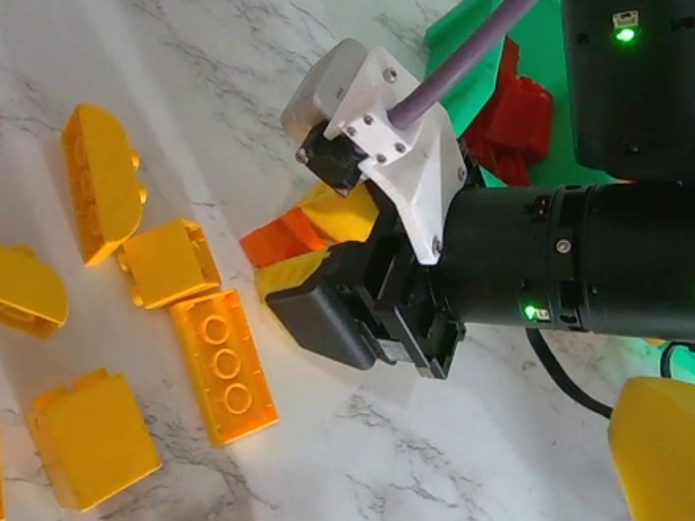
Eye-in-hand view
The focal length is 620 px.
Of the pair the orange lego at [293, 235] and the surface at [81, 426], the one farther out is the orange lego at [293, 235].
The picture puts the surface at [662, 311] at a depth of 213 millimetres.
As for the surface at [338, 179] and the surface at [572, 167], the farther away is the surface at [572, 167].
